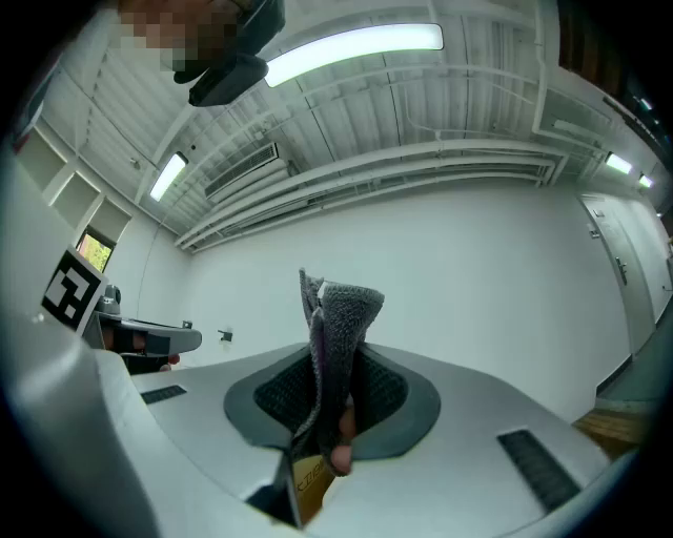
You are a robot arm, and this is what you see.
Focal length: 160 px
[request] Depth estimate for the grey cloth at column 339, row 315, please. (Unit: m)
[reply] 0.08 metres
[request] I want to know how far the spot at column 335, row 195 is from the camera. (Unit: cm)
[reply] 174 centimetres
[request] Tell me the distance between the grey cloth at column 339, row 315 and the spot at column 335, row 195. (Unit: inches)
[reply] 73 inches
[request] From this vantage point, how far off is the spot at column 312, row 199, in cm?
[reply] 185 centimetres
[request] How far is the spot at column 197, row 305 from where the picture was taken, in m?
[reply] 2.05 metres
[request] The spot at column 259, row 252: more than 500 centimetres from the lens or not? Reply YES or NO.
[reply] NO
